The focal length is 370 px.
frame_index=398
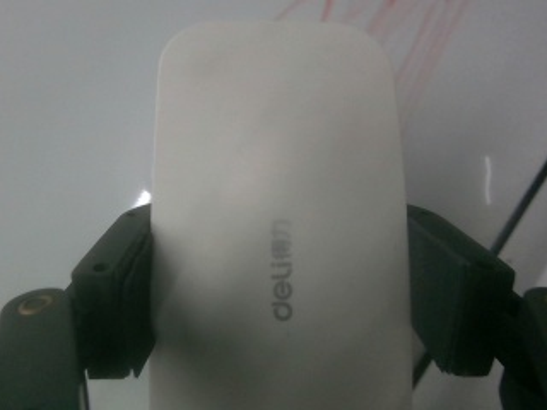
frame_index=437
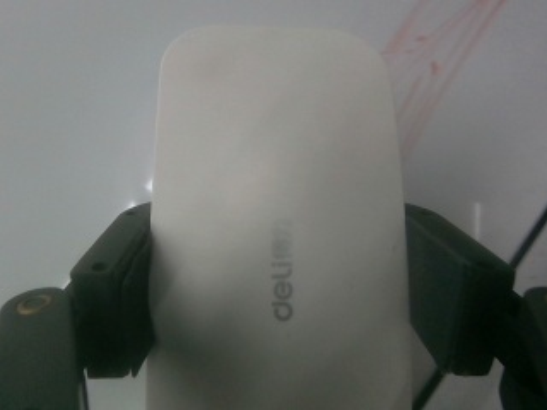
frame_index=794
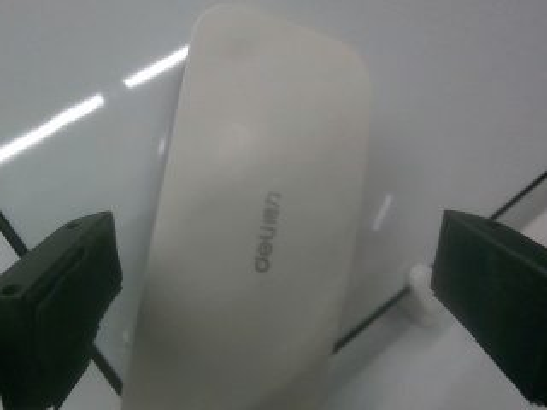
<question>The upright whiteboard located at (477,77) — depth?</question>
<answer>186 mm or so.</answer>
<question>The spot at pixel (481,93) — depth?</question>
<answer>I'd say 187 mm.</answer>
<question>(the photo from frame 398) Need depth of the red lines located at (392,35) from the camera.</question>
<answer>Roughly 132 mm from the viewpoint.</answer>
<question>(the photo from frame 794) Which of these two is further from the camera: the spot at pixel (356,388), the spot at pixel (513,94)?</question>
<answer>I'd go with the spot at pixel (513,94).</answer>
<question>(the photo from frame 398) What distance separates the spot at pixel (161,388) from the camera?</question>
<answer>About 77 mm.</answer>
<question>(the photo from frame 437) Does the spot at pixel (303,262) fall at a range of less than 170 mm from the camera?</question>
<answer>yep</answer>
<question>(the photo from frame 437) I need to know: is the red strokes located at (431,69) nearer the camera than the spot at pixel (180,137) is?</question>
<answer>nope</answer>
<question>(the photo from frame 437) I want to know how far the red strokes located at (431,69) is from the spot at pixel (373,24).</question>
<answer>The distance is about 25 mm.</answer>
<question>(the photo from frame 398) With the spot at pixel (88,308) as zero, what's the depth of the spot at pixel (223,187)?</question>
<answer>by 20 mm</answer>
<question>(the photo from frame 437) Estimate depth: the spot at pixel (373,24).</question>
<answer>The depth is 133 mm.</answer>
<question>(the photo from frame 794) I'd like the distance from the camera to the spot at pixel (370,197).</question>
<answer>162 mm.</answer>
